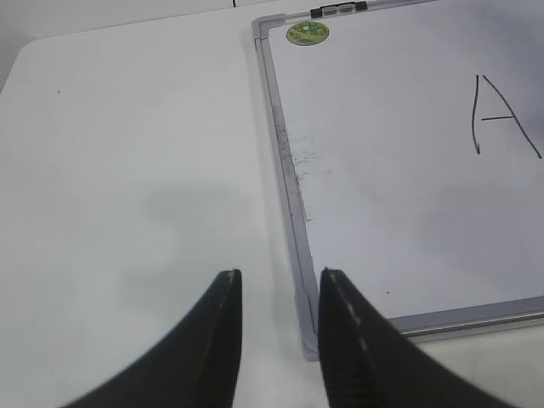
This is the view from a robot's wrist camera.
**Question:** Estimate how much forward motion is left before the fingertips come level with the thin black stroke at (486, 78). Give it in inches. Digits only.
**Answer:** 14.8

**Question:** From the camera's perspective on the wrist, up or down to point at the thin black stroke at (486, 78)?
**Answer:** up

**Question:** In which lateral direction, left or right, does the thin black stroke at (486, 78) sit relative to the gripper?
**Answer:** right

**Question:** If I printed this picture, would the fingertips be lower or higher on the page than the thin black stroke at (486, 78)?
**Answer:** lower

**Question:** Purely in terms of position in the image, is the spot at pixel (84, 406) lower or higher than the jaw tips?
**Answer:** lower

